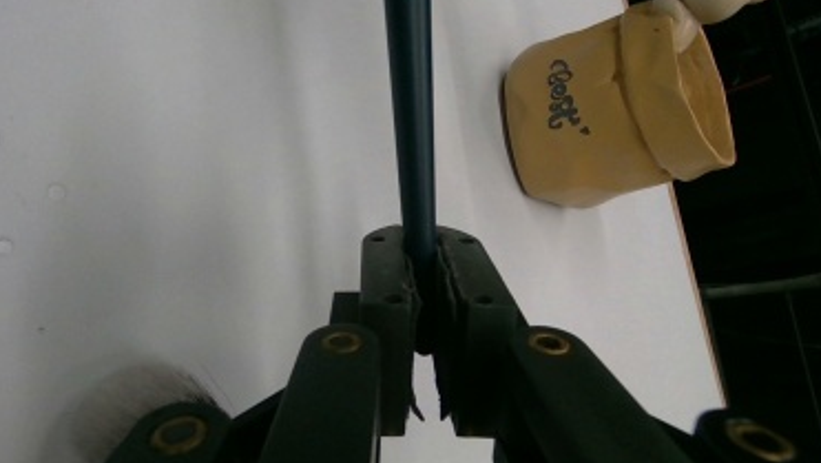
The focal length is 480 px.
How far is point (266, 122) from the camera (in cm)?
14.2
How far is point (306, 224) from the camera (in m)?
0.143
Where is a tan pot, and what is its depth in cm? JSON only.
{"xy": [616, 109], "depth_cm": 19.2}
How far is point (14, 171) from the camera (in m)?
0.098
